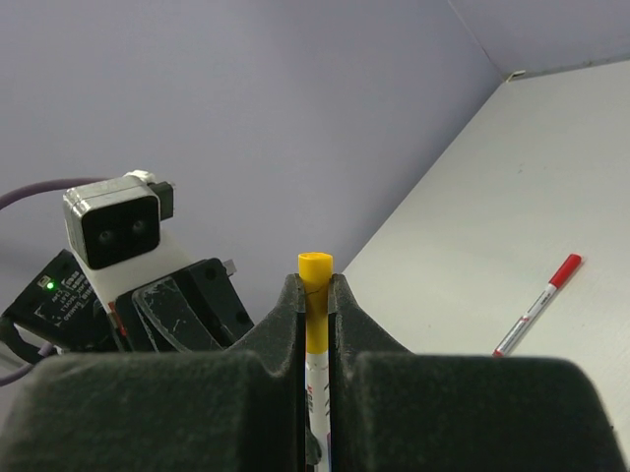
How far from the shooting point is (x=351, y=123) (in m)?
0.76

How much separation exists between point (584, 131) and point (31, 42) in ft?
2.69

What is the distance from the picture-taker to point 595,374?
0.34 m

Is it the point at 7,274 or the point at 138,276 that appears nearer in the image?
the point at 138,276

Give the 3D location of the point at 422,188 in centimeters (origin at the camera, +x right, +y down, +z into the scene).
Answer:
(20.1, -10.5, 76.9)

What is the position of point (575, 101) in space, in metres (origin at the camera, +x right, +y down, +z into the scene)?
(0.389, -0.214, 0.585)

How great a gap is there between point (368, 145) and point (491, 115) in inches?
9.61

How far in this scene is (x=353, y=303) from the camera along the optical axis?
0.362 ft

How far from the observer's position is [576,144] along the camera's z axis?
0.53 m

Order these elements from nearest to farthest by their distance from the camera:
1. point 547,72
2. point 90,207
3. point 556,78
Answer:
point 90,207
point 556,78
point 547,72

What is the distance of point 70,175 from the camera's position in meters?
0.64

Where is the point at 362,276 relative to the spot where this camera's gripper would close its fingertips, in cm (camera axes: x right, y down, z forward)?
(7.9, 5.1, 58.1)

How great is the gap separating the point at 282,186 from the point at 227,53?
0.820 ft

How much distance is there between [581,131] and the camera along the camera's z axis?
53.6 cm

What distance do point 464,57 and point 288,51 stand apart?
14.58 inches

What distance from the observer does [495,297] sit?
467mm

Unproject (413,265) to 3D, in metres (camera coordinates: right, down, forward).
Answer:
(0.150, 0.040, 0.630)

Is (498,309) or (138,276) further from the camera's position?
(498,309)

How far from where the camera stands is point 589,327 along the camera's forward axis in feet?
1.19

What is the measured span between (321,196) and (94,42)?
45.7 cm

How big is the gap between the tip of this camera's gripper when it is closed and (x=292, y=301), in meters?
0.04

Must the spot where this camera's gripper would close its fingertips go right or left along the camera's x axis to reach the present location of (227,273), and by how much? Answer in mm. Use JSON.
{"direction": "left", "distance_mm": 56}

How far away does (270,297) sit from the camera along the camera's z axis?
0.80m

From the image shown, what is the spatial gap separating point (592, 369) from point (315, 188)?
0.55 meters

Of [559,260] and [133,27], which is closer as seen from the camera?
[559,260]

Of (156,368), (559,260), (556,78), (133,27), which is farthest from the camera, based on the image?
(556,78)

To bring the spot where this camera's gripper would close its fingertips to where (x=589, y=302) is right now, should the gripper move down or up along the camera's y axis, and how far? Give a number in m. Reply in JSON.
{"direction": "down", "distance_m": 0.045}
